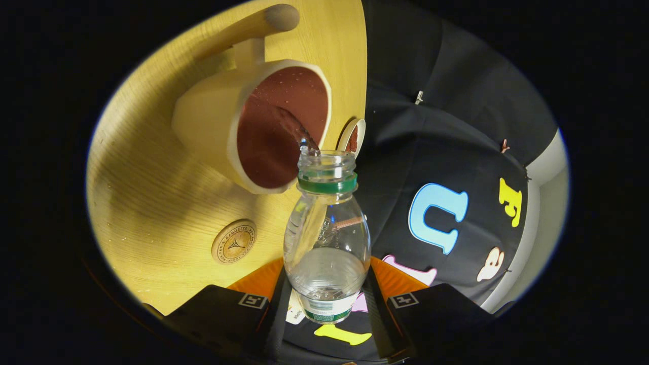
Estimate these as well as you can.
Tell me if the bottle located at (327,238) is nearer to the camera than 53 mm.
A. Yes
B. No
B. No
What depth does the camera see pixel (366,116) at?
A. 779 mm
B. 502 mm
A. 779 mm
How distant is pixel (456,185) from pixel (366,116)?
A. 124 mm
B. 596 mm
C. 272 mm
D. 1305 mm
B. 596 mm
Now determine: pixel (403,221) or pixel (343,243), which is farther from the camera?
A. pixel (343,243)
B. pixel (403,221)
B. pixel (403,221)
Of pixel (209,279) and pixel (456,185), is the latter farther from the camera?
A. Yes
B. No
A. Yes
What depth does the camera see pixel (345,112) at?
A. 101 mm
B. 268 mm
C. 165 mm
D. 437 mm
D. 437 mm
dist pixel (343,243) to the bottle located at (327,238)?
10 mm.
